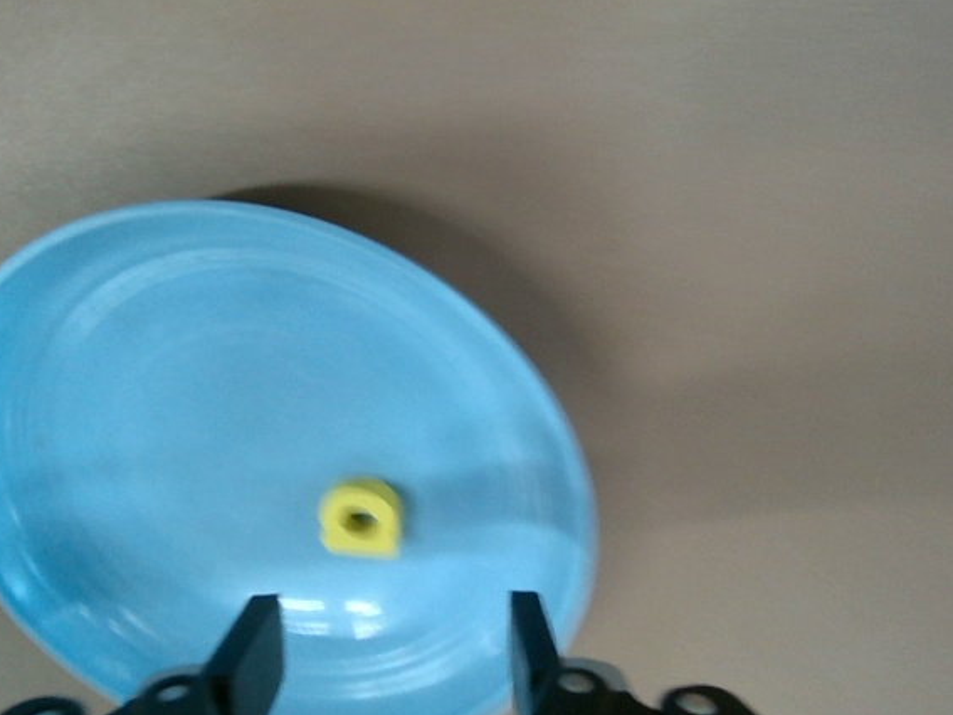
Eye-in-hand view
How far am I from the blue plate @ (165, 379), measured at the fingertips? Use inches.
Answer: About 4.0 inches.
